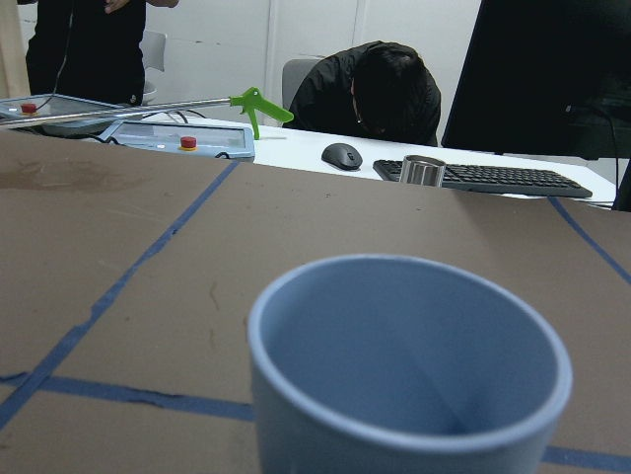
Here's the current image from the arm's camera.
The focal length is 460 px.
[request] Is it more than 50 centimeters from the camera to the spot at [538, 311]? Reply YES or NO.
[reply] NO
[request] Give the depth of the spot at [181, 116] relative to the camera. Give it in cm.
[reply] ~113.0 centimeters
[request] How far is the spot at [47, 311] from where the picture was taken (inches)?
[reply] ~10.8 inches
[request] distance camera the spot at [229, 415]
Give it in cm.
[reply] ~22.0 centimeters
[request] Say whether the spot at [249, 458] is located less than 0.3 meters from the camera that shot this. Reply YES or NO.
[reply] YES
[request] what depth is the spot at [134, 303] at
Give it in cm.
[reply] ~29.2 centimeters
